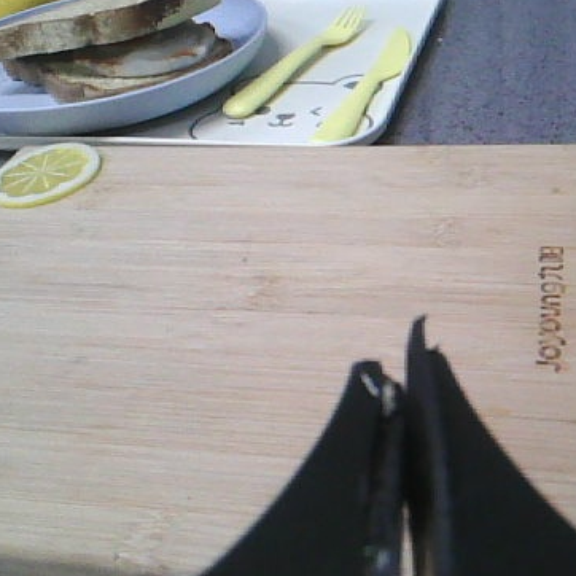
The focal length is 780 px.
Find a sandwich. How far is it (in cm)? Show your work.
Location: (134, 37)
Endpoints: (2, 64), (205, 22)
Apparent span = sqrt((205 - 2)^2 + (64 - 22)^2) = 207 px
Actual span: about 13.3 cm
Distance from the camera = focal length * actual span / apparent span = 780 * 13.3 / 207 = 50.1 cm
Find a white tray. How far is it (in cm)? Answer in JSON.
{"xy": [301, 7], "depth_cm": 64.3}
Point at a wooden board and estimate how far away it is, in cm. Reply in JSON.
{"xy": [116, 360], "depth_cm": 30.7}
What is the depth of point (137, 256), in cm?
36.1
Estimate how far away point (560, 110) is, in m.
0.463
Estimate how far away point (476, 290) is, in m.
0.315
